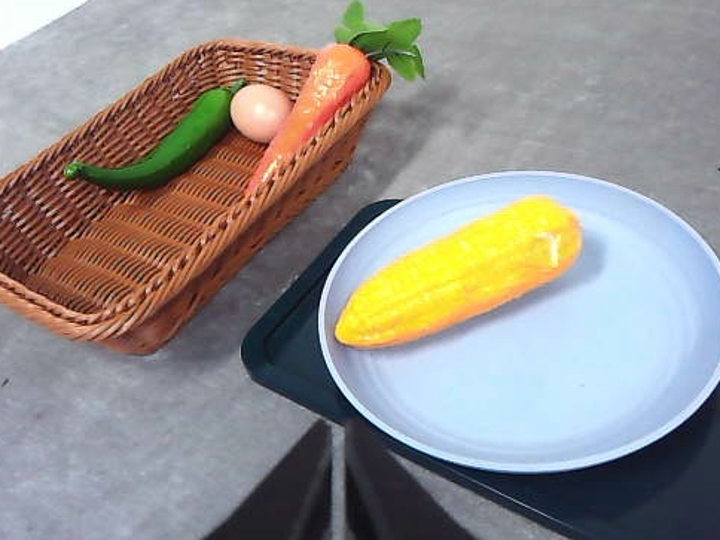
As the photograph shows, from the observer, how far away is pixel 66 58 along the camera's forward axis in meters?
0.758

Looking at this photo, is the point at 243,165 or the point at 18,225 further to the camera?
the point at 243,165

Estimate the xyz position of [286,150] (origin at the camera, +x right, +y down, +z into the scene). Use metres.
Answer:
(-0.049, -0.079, 0.442)

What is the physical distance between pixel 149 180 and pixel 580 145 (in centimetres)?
30.7

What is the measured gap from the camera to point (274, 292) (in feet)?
1.371

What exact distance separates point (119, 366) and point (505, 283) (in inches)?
8.94

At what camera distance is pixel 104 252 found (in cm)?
46.3

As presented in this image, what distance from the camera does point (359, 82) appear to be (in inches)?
17.89

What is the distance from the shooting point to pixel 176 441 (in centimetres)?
34.7

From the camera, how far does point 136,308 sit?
0.336 metres

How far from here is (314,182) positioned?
0.455 meters

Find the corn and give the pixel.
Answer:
(464, 272)

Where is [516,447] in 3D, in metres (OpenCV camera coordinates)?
(0.071, 0.080, 0.306)

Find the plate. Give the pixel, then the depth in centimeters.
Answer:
(598, 360), 33.3 centimeters

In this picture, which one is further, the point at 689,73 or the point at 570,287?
the point at 689,73

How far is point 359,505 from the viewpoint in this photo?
0.091 meters

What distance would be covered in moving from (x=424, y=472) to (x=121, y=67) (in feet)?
1.904

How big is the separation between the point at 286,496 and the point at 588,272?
313mm

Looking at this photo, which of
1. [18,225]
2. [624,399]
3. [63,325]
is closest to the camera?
[624,399]
